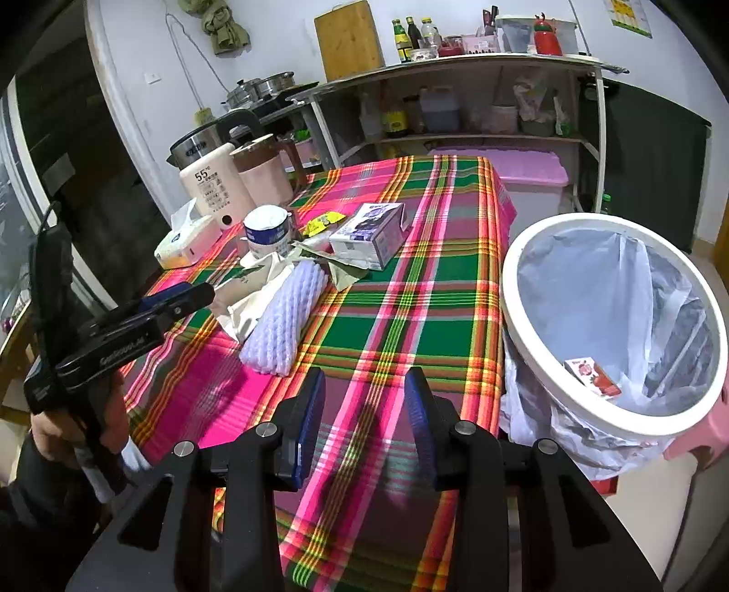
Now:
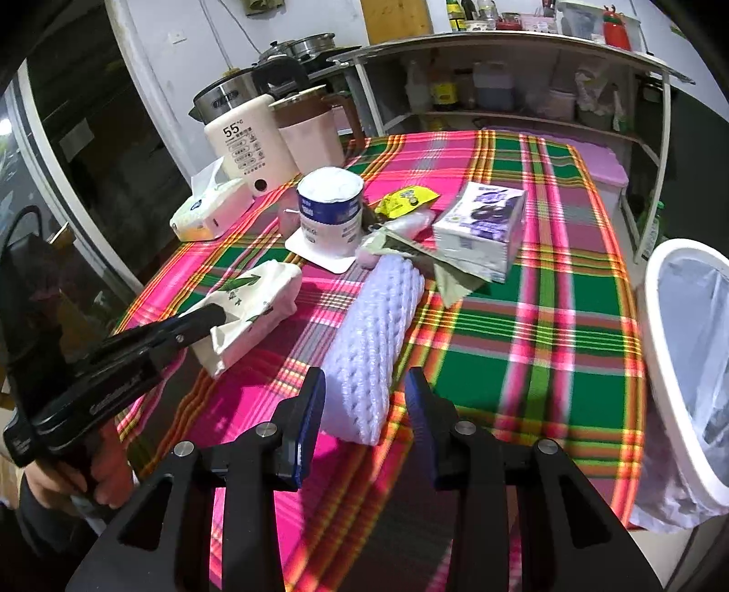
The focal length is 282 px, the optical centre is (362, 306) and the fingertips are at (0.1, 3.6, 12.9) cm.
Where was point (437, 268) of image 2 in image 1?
[330, 265]
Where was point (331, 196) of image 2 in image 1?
[265, 225]
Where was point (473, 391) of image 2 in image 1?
[348, 339]
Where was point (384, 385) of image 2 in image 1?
[294, 340]
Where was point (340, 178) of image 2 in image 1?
[271, 212]
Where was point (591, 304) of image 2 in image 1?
[450, 275]
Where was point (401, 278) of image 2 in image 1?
[311, 275]
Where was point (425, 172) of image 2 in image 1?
[350, 199]
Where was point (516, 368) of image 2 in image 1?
[380, 322]
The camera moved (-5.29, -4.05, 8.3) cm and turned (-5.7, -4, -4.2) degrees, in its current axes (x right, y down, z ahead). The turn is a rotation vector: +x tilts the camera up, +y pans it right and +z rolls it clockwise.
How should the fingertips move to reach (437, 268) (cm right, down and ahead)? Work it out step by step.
Match in image 1: (330, 265)
Lens distortion: small
Without the rotation = (330, 265) rotated by (5.7, 4, 4.2) degrees = (354, 235)
Shift in x = 354 - 437 = -83 px
Pixels from centre = 354 - 362 = -8 px
Depth = (focal length * move right - pixels from centre * move ahead) / shift = (282 * (-5.29) - (-8) * 8.3) / (-83) = (-1491.78 - (-66.4)) / (-83) = -1425.38 / (-83) = 17.2 cm
Right of the camera ~ 4.7 cm
Down from the camera ~ -2.4 cm
From the fingertips = (right, down, depth) - fingertips = (4.7, -2.4, 17.2) - (0.1, 3.6, 12.9) = (4.6, -6.0, 4.3) cm
Between the fingers? no
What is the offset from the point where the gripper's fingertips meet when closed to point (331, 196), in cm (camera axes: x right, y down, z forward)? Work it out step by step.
Match in image 1: (265, 225)
Lens distortion: too large to triangulate
Estimated depth ~ 18.1 cm
Right of the camera ~ -2.1 cm
Down from the camera ~ -7.5 cm
From the fingertips = (right, down, depth) - fingertips = (-2.1, -7.5, 18.1) - (0.1, 3.6, 12.9) = (-2.2, -11.1, 5.2) cm
Between the fingers? no
